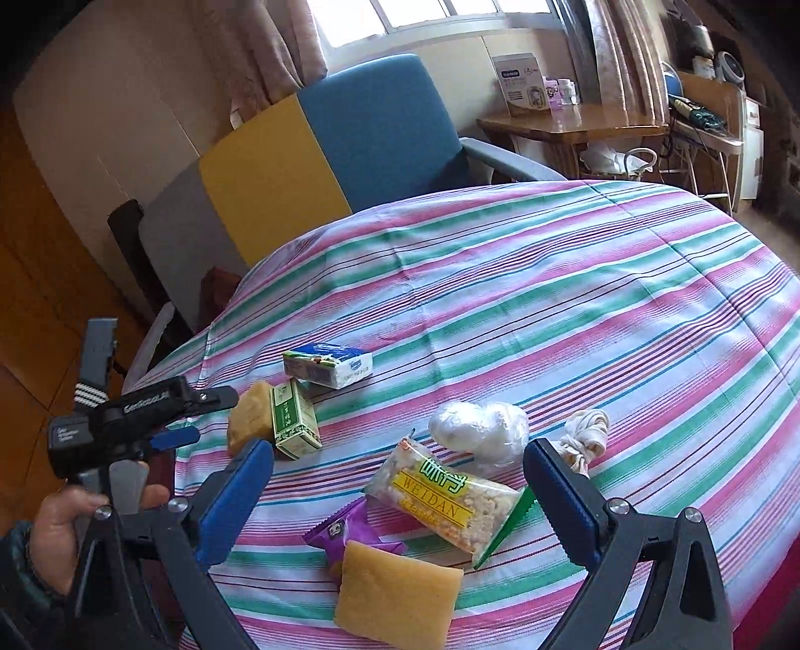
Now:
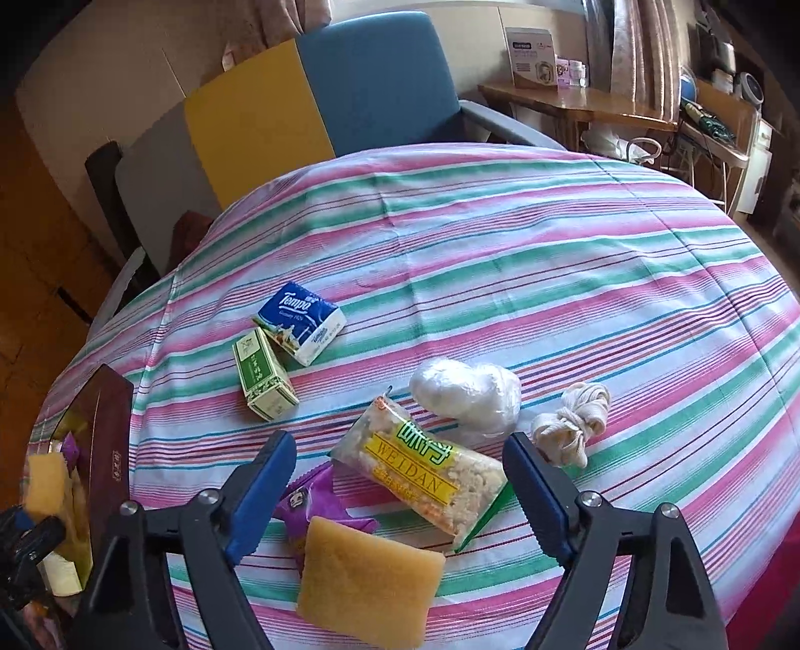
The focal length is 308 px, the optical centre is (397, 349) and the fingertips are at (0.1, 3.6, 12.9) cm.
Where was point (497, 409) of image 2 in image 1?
[506, 441]
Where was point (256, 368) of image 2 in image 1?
[286, 415]
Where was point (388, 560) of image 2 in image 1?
[412, 575]
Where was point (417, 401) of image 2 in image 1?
[436, 440]
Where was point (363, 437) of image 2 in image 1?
[391, 474]
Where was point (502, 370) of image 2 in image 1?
[509, 407]
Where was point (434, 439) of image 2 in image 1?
[452, 472]
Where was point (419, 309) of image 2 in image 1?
[436, 357]
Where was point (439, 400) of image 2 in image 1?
[452, 439]
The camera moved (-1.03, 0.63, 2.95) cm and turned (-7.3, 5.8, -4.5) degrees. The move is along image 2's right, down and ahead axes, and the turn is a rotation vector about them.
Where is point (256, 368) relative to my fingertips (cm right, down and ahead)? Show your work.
Match in image 1: (286, 415)
Lens distortion: small
Without the rotation = (286, 415) rotated by (7.3, -5.8, 4.5) degrees = (248, 366)
Disparity in x = 248 - 256 = -8 px, too small to triangulate
Depth ≈ 21.7 cm
Right of the camera ≈ -10.8 cm
Down from the camera ≈ 1.5 cm
From the fingertips = (right, down, depth) - fingertips = (-10.8, 1.5, 21.7) - (0.1, 3.6, 12.9) = (-10.9, -2.1, 8.8) cm
Would closing now pinch that exact spot? no
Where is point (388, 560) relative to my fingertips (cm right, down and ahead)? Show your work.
Match in image 1: (412, 575)
Lens distortion: too large to triangulate
Depth ≈ 11.1 cm
Right of the camera ≈ -0.4 cm
Down from the camera ≈ 9.2 cm
From the fingertips = (right, down, depth) - fingertips = (-0.4, 9.2, 11.1) - (0.1, 3.6, 12.9) = (-0.5, 5.6, -1.8) cm
Would closing now pinch that exact spot? no
